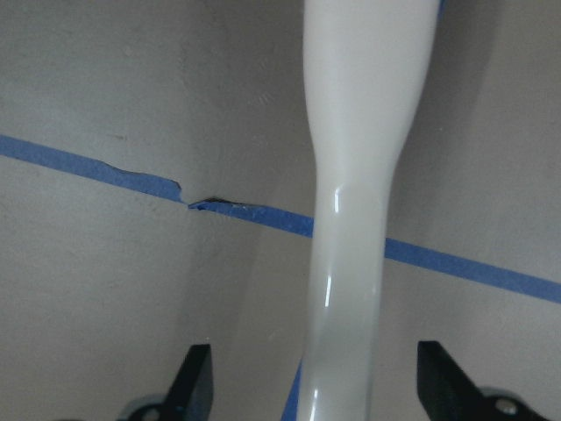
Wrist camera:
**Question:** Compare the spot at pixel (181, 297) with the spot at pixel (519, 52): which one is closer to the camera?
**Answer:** That would be the spot at pixel (519, 52).

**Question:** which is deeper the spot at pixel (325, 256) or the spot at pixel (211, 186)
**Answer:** the spot at pixel (211, 186)

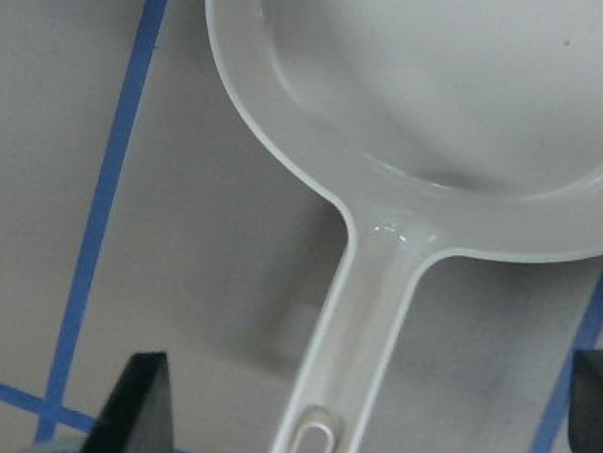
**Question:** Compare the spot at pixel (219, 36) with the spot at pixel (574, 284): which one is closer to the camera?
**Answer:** That would be the spot at pixel (219, 36).

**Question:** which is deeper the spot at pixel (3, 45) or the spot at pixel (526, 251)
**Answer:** the spot at pixel (3, 45)

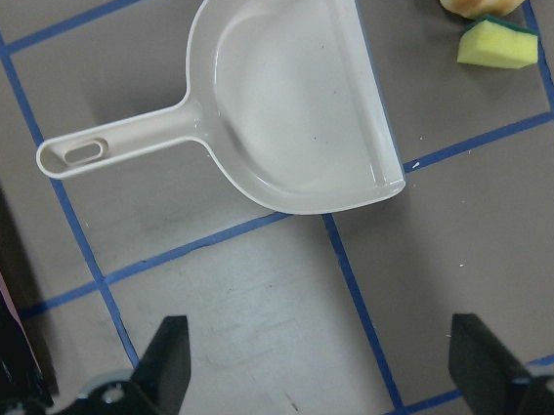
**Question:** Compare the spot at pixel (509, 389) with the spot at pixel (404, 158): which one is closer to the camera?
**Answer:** That would be the spot at pixel (509, 389).

